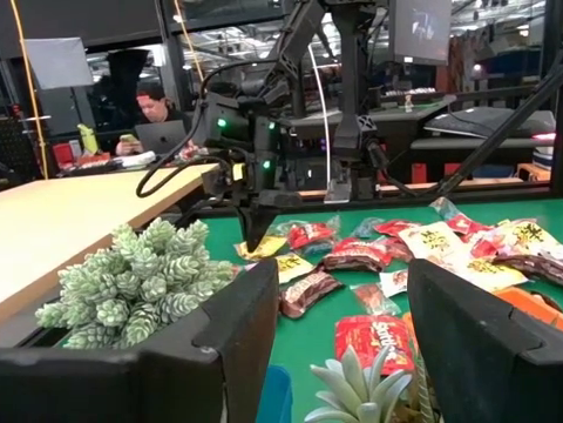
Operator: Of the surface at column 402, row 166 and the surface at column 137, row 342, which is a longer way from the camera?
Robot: The surface at column 402, row 166.
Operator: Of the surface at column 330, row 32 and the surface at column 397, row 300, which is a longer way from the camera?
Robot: The surface at column 330, row 32.
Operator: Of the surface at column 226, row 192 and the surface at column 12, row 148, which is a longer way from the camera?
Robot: The surface at column 12, row 148.
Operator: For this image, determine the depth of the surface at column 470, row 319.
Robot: 7.0 centimetres.
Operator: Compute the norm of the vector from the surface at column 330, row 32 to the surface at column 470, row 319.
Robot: 69.3 centimetres.
